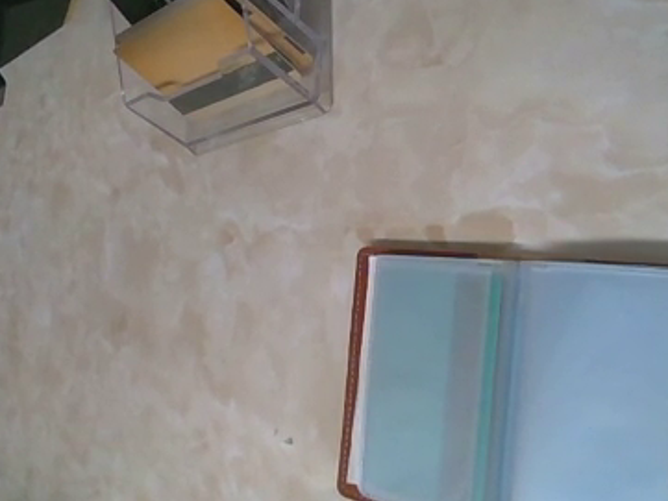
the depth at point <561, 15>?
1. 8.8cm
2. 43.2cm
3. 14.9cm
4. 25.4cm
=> 4
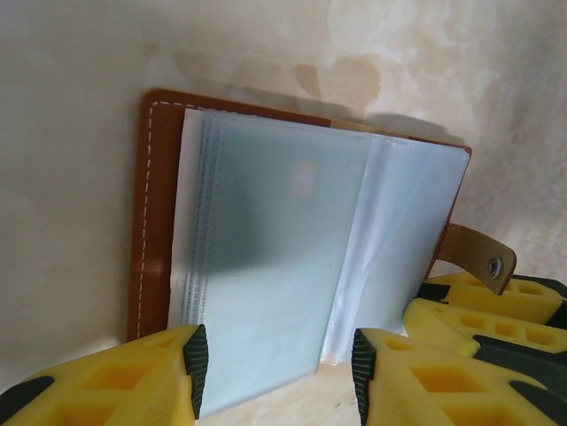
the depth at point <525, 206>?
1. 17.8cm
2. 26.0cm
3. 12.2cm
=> 2
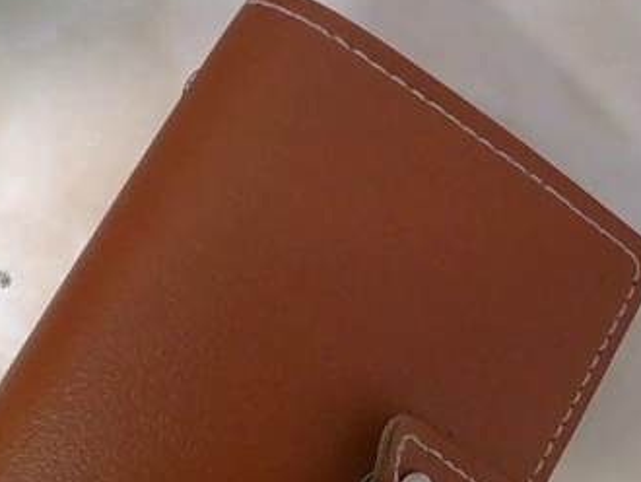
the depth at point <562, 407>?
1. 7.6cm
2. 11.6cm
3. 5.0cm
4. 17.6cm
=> 2
